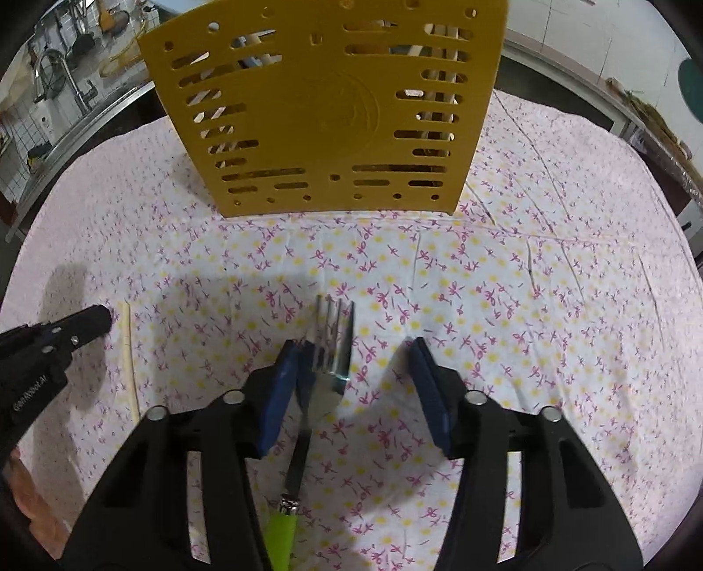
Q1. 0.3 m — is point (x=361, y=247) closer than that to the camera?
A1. Yes

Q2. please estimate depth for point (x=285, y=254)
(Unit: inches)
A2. 5.7 in

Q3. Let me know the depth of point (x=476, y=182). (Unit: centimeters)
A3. 16.4 cm

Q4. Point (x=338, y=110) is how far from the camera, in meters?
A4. 0.101 m

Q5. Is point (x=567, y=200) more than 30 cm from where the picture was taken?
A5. No

